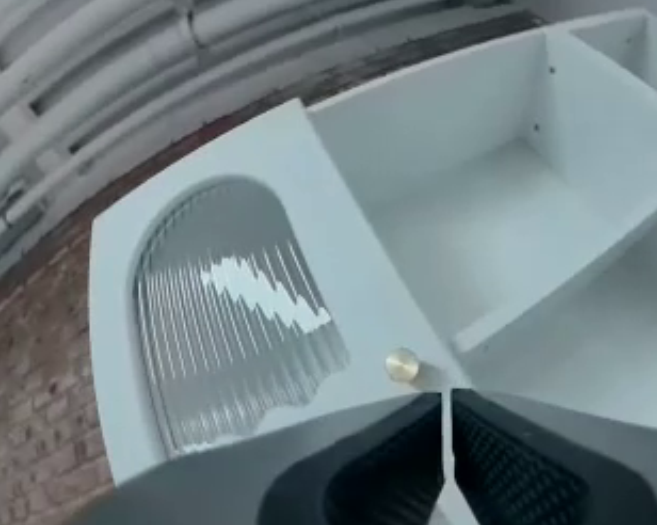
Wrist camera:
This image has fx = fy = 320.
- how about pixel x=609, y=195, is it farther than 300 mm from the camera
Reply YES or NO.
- YES
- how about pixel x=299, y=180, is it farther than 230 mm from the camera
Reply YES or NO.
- YES
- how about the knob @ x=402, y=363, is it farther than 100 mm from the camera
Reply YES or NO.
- YES
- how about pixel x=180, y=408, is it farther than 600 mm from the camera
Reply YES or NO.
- NO
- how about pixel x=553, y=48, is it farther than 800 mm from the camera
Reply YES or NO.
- NO
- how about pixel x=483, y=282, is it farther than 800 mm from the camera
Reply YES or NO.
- NO
